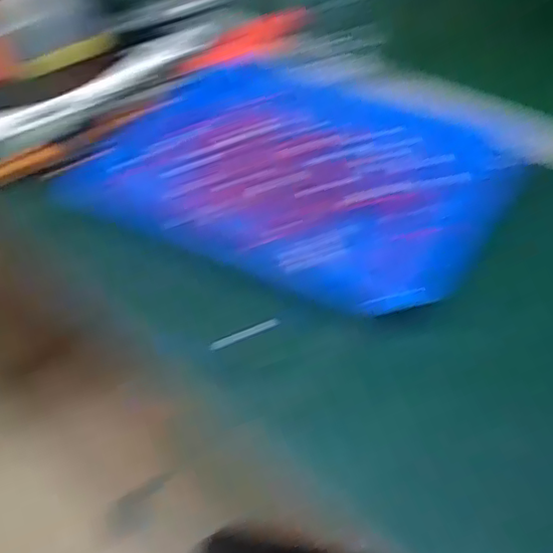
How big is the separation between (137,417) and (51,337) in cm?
23.5

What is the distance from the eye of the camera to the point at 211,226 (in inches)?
18.99

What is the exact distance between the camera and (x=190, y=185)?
1.739 ft

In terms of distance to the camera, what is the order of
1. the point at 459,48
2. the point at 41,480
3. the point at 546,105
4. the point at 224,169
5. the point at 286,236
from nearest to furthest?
the point at 286,236 → the point at 224,169 → the point at 546,105 → the point at 459,48 → the point at 41,480

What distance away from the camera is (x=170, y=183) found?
534mm

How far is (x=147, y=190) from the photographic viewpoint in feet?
1.729

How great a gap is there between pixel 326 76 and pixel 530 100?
17.27 inches

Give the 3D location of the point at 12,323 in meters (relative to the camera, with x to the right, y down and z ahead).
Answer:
(-0.513, 0.091, 1.119)

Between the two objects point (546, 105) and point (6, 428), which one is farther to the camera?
point (6, 428)

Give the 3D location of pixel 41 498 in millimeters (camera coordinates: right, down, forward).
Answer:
(-433, 409, 1064)

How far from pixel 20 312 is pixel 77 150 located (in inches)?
26.03

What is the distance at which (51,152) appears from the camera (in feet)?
1.846

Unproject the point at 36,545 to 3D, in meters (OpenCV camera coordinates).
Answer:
(-0.423, 0.475, 1.017)

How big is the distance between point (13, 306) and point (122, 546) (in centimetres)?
50.2

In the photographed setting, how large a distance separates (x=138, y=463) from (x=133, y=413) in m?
0.097

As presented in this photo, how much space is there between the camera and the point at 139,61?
641mm

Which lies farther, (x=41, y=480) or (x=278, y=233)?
(x=41, y=480)

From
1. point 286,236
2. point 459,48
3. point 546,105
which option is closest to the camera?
point 286,236

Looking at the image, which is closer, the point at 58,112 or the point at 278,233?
the point at 278,233

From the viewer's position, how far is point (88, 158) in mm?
562

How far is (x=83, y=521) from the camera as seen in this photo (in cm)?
107.0

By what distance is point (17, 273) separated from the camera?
112.4 cm

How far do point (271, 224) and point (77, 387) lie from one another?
32.65 inches
